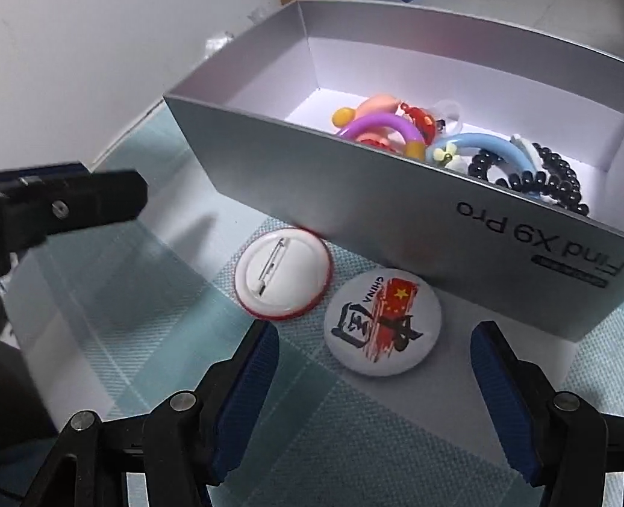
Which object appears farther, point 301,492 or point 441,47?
point 441,47

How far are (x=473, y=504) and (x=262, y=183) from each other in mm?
139

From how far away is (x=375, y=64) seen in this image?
0.578 feet

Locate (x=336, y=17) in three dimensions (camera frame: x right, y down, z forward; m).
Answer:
(0.008, -0.121, 0.164)

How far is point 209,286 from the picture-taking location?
158 millimetres

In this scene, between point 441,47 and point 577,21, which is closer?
point 441,47

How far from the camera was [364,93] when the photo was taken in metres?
0.20

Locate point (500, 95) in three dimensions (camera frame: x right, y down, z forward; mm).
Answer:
(86, -74, 145)

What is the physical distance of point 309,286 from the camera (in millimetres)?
144

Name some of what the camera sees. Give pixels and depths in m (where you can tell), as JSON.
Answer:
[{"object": "silver phone box", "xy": [499, 227], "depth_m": 0.085}, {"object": "purple ring bracelet", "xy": [385, 124]}, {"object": "black bead bracelet", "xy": [541, 179]}]

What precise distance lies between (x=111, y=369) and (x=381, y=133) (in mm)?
162

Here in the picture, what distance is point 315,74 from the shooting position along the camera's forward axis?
206 millimetres

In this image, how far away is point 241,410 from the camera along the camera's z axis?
8.4 centimetres

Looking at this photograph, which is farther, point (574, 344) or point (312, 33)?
point (312, 33)

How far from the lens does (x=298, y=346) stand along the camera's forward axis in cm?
13.4

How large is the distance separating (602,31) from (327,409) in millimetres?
1477

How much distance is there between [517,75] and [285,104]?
0.413ft

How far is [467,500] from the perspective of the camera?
3.59 inches
